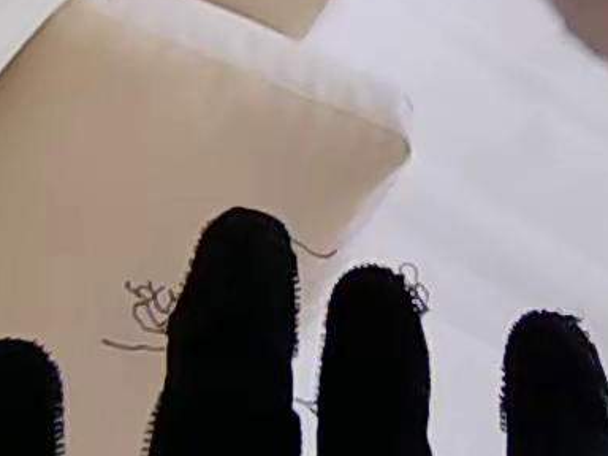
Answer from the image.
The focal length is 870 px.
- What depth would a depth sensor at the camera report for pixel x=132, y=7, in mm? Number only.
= 494
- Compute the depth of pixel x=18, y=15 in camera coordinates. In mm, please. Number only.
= 470
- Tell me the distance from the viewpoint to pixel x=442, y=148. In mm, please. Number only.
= 544
